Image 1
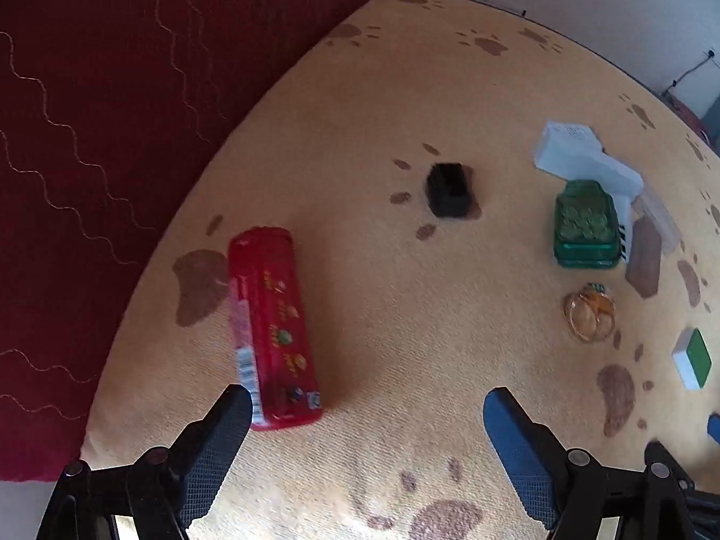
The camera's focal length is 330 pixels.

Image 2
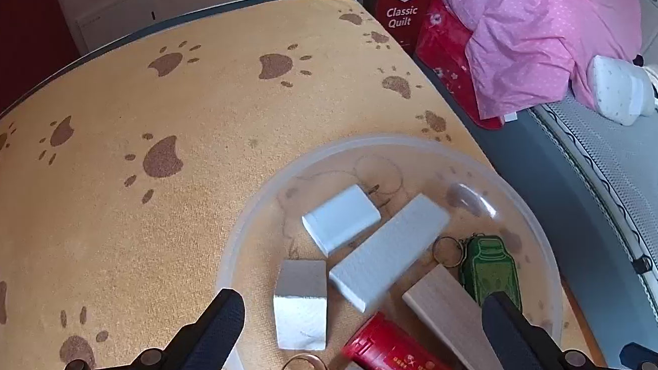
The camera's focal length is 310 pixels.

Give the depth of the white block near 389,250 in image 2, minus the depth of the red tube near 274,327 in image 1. 2.1 inches.
